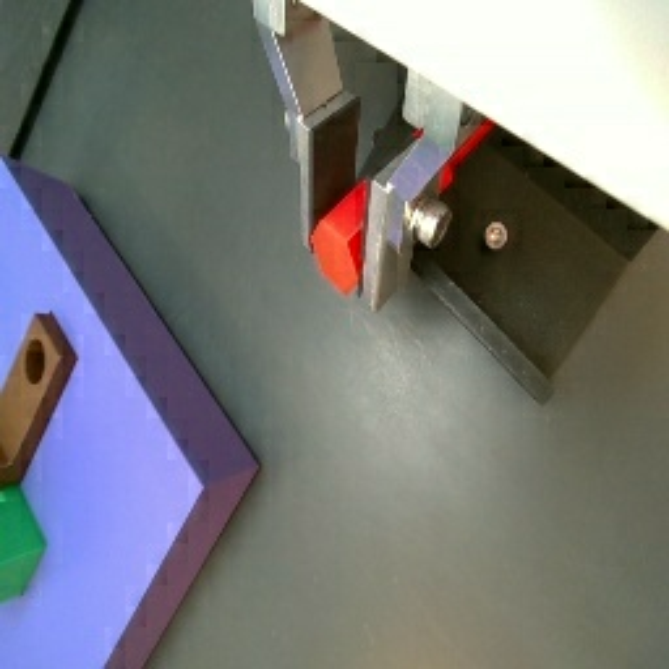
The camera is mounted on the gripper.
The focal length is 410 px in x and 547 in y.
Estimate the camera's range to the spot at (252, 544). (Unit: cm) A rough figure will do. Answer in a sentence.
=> From the lens, the spot at (252, 544) is about 24 cm away.
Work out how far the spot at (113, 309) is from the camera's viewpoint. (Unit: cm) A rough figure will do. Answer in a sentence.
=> The z-distance from the camera to the spot at (113, 309) is 24 cm.
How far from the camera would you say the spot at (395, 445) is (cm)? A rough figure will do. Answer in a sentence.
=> The range from the camera to the spot at (395, 445) is 21 cm.
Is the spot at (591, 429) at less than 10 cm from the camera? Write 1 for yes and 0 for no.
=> 0
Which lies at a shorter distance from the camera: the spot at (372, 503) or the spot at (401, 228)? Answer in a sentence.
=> In the depth comparison of the spot at (372, 503) and the spot at (401, 228), the closer one is the spot at (401, 228).
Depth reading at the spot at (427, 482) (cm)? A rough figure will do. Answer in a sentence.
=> The camera is separated from the spot at (427, 482) by 20 cm.
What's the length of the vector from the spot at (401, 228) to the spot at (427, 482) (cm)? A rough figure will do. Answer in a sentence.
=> From the spot at (401, 228) to the spot at (427, 482) it is 12 cm.
